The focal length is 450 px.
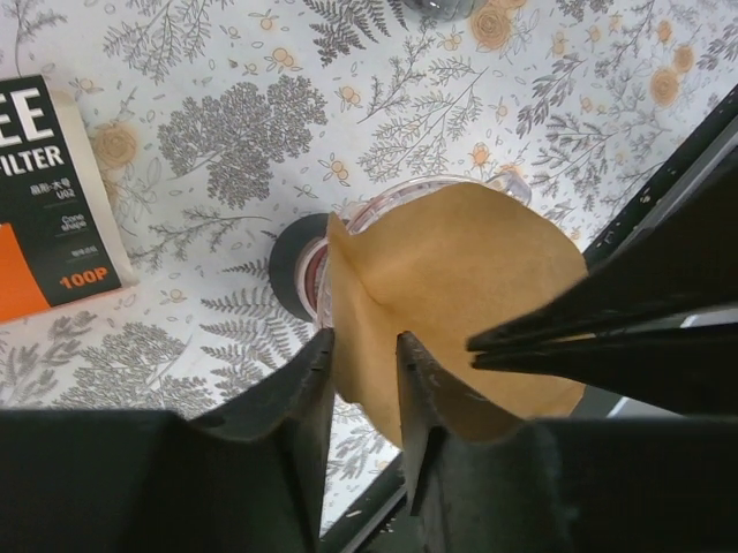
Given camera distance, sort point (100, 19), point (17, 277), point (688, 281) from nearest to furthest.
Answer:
point (688, 281), point (17, 277), point (100, 19)

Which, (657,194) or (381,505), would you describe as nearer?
(381,505)

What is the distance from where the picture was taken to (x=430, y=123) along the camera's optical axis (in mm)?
396

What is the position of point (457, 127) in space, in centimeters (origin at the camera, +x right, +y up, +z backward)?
(7.8, 13.9, -40.5)

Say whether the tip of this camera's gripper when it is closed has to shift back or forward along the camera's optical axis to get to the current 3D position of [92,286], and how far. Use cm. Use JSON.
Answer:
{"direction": "forward", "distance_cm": 12.4}

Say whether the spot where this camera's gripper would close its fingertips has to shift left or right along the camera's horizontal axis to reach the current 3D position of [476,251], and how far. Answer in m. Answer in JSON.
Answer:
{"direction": "right", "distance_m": 0.041}

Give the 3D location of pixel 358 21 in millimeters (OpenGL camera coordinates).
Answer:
(-10, 214, -367)

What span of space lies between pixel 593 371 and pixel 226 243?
11.83 inches

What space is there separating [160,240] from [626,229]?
1.503 feet

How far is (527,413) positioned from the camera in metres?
0.17

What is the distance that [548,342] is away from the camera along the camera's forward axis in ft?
0.39

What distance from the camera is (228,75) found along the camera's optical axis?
340 mm

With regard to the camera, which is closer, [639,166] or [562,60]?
[562,60]

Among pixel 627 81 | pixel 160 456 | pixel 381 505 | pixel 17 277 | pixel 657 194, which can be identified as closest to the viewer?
pixel 160 456

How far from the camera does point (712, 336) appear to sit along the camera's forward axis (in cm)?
8.1

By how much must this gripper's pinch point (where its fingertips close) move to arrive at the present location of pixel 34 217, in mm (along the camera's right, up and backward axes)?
(-192, 56, -106)

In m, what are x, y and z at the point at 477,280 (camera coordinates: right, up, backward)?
(0.040, 0.000, -0.170)

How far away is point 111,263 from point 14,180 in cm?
6.7

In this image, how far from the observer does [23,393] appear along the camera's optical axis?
0.32 meters

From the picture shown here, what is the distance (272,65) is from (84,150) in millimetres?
150

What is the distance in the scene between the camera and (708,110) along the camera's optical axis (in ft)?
1.65

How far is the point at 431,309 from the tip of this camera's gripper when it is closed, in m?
0.04

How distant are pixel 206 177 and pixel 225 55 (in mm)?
93

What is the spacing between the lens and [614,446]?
0.105 ft

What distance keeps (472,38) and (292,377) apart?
0.40 metres

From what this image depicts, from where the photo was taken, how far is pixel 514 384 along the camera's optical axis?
0.562 ft

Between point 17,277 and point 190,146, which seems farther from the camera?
point 190,146
